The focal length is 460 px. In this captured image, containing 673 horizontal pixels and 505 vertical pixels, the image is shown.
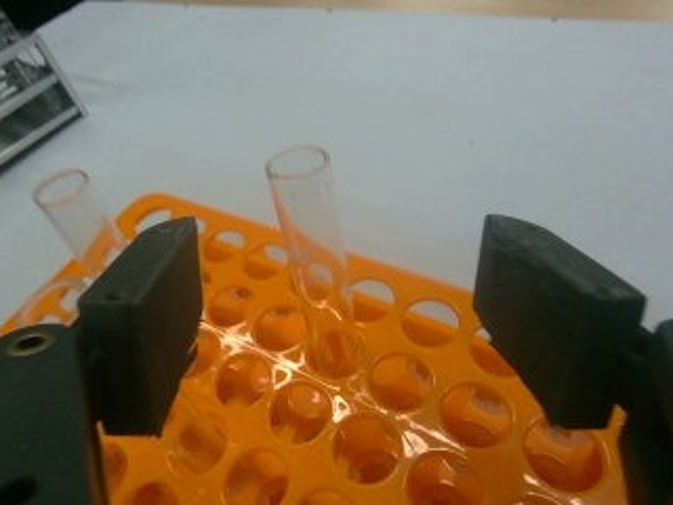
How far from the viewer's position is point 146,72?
424 millimetres

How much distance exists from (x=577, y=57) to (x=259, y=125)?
0.224 metres

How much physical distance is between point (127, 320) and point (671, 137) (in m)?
0.291

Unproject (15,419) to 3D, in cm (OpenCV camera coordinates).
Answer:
(-3.9, 2.0, 5.3)

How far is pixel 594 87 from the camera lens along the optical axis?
296 millimetres

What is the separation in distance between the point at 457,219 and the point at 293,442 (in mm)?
150

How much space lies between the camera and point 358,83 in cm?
34.7

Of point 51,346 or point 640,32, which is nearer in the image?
point 51,346

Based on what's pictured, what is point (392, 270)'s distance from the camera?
166mm

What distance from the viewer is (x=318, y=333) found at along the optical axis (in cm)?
14.6

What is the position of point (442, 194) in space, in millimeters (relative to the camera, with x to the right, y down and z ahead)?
(58, -32, 255)

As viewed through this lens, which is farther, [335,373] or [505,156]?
[505,156]

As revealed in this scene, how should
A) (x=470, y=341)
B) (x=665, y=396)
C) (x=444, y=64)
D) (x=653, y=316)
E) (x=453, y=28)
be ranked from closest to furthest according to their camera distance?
(x=665, y=396), (x=470, y=341), (x=653, y=316), (x=444, y=64), (x=453, y=28)

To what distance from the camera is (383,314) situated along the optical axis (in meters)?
0.157

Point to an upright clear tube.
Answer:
(314, 247)

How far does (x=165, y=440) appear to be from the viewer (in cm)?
13.8

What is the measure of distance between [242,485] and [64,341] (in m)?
0.084

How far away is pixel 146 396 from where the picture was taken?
0.233ft
